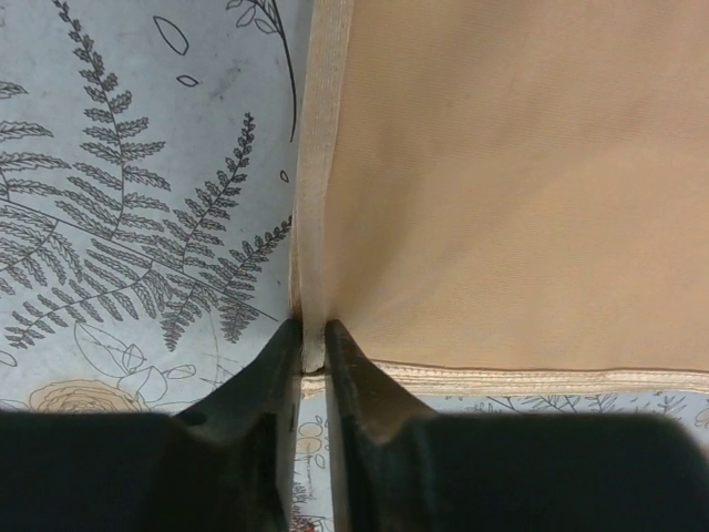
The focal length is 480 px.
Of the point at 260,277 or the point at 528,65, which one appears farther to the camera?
the point at 260,277

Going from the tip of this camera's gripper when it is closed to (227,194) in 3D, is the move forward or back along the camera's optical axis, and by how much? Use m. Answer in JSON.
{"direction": "back", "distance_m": 0.030}

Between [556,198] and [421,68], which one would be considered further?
[556,198]

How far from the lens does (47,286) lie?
124 millimetres

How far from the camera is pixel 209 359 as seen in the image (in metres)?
0.150

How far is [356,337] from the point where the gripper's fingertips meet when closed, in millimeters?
15

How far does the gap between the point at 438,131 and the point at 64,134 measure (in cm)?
8.7

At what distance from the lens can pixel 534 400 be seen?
0.192m

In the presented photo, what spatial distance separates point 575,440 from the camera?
0.110 ft

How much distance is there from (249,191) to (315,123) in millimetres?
24

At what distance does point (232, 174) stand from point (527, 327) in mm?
110

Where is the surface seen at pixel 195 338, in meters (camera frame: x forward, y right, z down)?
(0.144, -0.049, 0.022)

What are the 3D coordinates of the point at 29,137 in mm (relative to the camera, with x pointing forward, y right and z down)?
(101, -73, -29)

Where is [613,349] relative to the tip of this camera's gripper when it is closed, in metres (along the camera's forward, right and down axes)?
(0.032, 0.107, 0.010)

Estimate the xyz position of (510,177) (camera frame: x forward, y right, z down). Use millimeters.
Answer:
(130, 41, -23)

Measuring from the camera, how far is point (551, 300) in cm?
16.0

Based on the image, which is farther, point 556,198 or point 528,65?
point 556,198

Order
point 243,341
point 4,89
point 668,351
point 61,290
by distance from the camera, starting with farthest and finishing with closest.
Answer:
point 668,351, point 243,341, point 61,290, point 4,89

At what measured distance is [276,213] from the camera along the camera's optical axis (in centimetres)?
12.4

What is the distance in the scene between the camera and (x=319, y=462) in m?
0.195

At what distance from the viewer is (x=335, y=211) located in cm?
12.6

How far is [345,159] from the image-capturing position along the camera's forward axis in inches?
4.65

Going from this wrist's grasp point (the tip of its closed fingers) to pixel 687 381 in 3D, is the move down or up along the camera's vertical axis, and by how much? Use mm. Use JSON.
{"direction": "down", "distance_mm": 26}

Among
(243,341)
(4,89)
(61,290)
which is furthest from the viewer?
(243,341)

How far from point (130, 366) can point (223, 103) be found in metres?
0.090

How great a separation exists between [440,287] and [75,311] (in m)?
0.107

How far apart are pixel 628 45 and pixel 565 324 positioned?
8.8 cm
